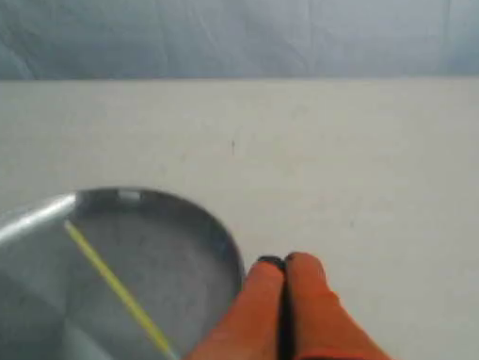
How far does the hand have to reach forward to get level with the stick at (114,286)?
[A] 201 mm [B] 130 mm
A

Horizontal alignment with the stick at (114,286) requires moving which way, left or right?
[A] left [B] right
A

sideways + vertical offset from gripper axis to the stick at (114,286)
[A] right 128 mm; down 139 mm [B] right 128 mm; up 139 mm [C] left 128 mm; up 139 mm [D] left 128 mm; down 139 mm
D

